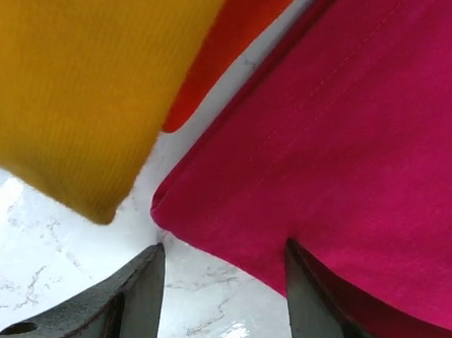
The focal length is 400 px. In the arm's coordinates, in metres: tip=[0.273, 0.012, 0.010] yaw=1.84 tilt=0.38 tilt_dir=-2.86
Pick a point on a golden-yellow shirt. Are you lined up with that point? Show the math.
Golden-yellow shirt: pixel (39, 61)
Where the gripper would land: (222, 252)
Error right in the image ≈ -0.016 m
Error up in the image ≈ 0.081 m
Image right, in the arm's axes = (cos(yaw), sin(yaw)) = (cos(1.84), sin(1.84)) = (-0.266, 0.964)
Image up, in the arm's axes = (-sin(yaw), cos(yaw)) = (-0.964, -0.266)
Move = error right * image right + error up * image up = -0.016 * (-0.266, 0.964) + 0.081 * (-0.964, -0.266) = (-0.074, -0.037) m
Target = tip + move = (0.273, 0.012) + (-0.074, -0.037) = (0.199, -0.025) m
Distance to move = sqrt((-0.074)^2 + (-0.037)^2) = 0.083 m
Lined up (within 0.02 m)? 0.083 >= 0.02, so no
